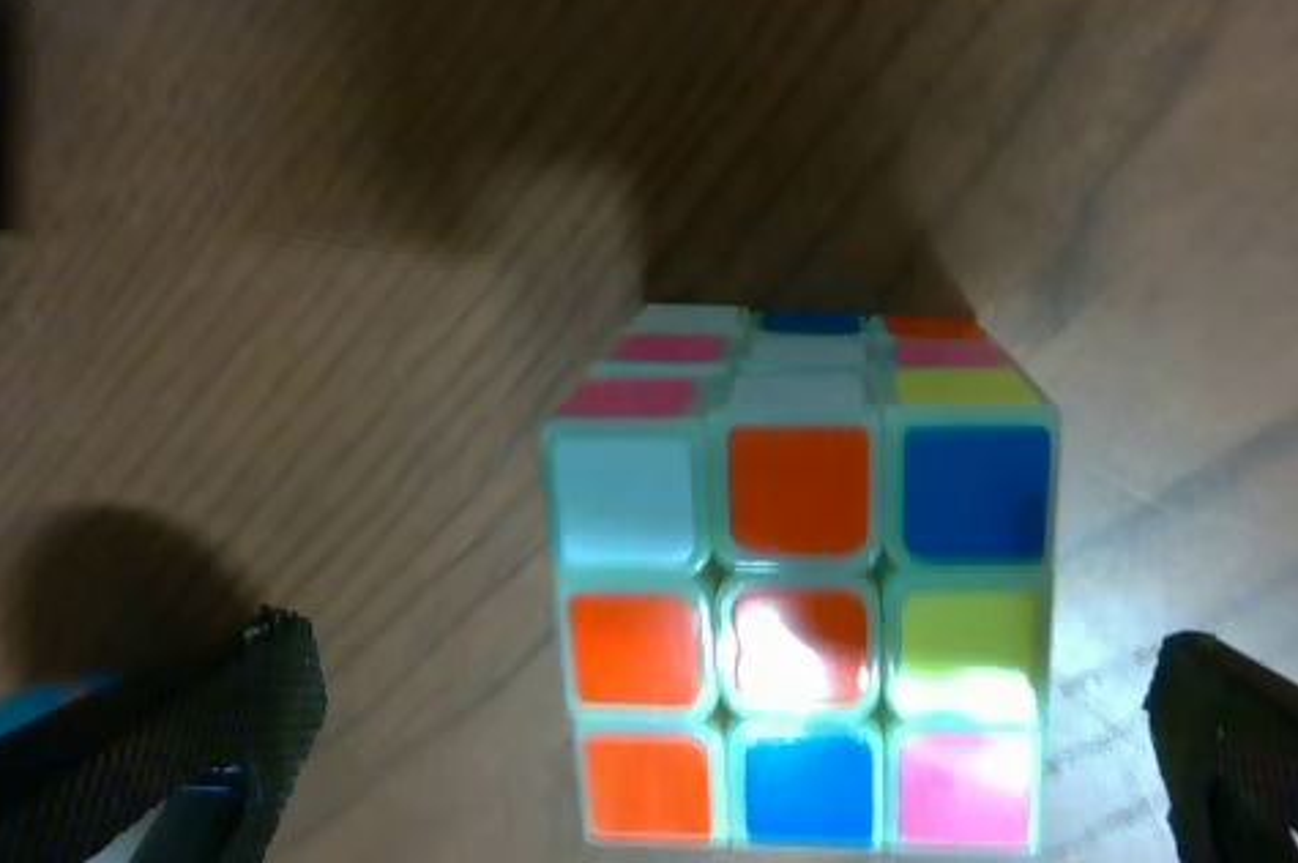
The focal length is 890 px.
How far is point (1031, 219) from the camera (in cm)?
14.0
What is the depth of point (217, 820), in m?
0.08
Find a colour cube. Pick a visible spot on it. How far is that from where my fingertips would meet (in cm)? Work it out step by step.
Where the fingertips would meet: at (725, 693), depth ≈ 9.5 cm
Colour cube: at (799, 457), depth ≈ 9.3 cm
Ahead = object depth - fingertip depth = 9.3 - 9.5 = -0.2 cm
Right of the fingertips ≈ 0.8 cm
Down from the fingertips ≈ -2.5 cm
Straight-line distance = √(ahead² + right² + down²) = √((-0.2)² + 0.8² + (-2.5)²) = 2.6 cm
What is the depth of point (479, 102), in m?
0.14
